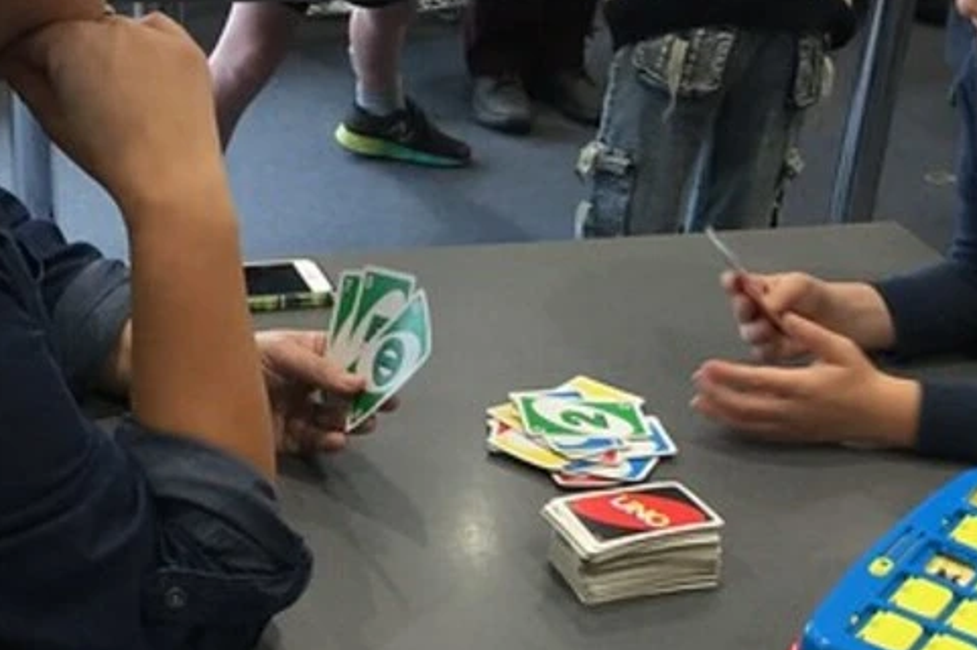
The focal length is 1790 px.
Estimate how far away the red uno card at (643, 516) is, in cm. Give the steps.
Opposite edges: (554, 533), (714, 511)
Actual size ≈ 10.6 cm
Size in the image = sqrt((714 - 554)^2 + (533 - 511)^2) = 162 px
Depth = focal length * actual size / size in the image = 1790 * 10.6 / 162 = 117.1 cm
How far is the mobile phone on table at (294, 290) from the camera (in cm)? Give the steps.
Opposite edges: (246, 290), (332, 283)
Actual size ≈ 7.3 cm
Size in the image = sqrt((332 - 246)^2 + (290 - 283)^2) = 86 px
Depth = focal length * actual size / size in the image = 1790 * 7.3 / 86 = 151.9 cm
